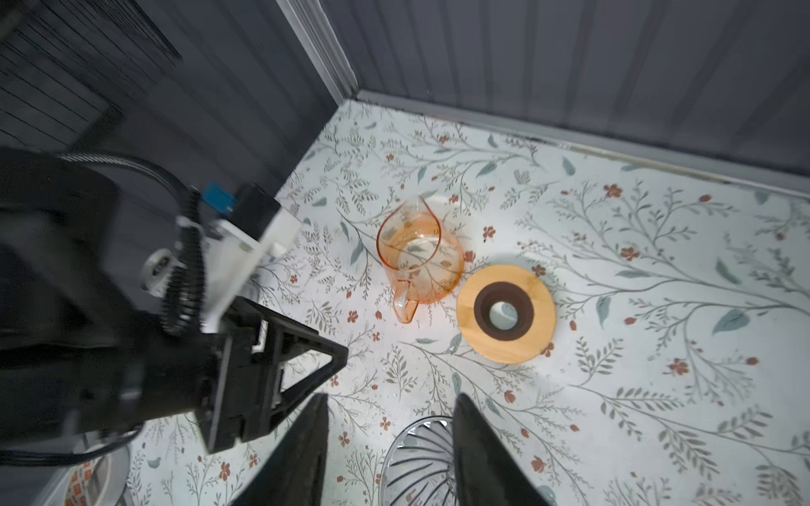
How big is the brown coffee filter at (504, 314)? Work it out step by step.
Physical size: about 9.9 cm
Edges: (457, 314), (555, 314)
Apparent size = 555 - 457 = 98 px
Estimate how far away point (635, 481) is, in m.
0.24
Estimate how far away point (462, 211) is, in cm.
39.9
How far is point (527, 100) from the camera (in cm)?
41.4
